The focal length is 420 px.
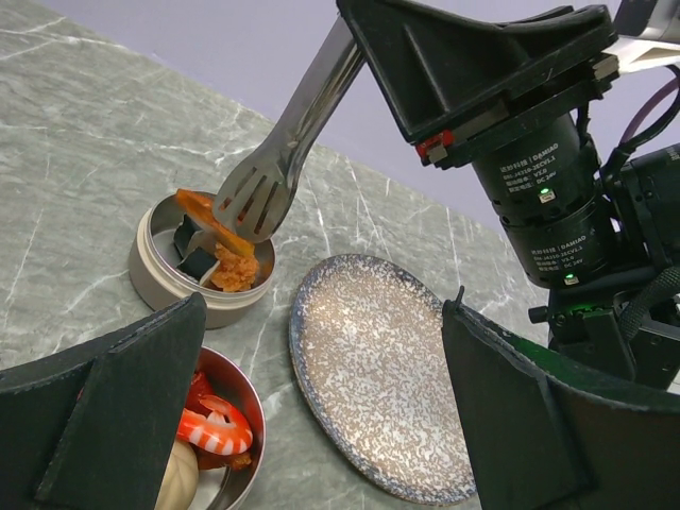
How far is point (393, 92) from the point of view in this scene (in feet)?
0.677

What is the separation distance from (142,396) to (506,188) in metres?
0.202

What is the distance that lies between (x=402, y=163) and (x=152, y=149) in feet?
1.406

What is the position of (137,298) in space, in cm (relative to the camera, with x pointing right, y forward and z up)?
(-16.1, 33.2, -3.2)

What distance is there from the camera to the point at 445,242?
0.716 meters

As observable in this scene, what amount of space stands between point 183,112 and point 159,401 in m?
0.483

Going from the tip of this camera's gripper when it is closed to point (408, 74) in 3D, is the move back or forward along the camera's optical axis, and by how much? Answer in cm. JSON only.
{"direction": "forward", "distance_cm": 5.2}

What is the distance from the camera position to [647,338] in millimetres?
227

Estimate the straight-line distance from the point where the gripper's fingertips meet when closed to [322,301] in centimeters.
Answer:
29.0

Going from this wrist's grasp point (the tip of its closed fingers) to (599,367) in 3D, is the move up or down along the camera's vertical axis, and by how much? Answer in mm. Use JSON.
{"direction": "down", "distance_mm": 44}

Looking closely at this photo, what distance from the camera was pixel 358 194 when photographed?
641mm

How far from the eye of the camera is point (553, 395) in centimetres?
7.3

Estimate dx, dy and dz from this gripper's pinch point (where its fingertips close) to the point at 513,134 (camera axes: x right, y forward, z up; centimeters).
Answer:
(9.0, 5.0, 7.7)

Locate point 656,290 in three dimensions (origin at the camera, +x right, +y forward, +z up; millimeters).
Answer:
(172, 223, -18)

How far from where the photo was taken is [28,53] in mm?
426

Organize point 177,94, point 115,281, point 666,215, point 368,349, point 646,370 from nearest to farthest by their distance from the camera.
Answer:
point 666,215 < point 646,370 < point 115,281 < point 368,349 < point 177,94

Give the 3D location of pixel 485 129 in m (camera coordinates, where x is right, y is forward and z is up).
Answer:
(0.073, 0.205, 0.064)

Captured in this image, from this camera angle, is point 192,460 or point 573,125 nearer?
point 573,125

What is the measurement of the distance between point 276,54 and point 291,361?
0.426 metres

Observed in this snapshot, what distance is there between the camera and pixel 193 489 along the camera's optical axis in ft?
0.791

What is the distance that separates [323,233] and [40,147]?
0.993 feet

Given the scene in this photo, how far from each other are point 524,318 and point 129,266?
2.052ft

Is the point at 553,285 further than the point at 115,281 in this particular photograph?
No

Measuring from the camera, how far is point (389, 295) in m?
0.512

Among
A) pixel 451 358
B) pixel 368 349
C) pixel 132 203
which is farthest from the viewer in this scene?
pixel 368 349

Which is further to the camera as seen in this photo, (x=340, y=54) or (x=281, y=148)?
(x=281, y=148)

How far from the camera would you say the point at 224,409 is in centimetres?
27.5
